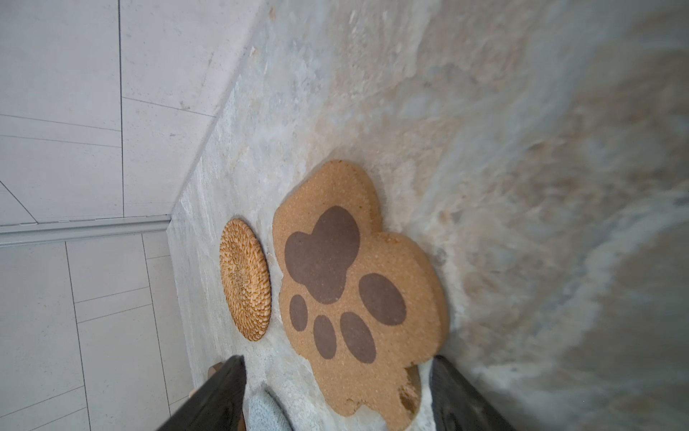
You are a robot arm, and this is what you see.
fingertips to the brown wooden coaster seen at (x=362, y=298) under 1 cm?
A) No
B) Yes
A

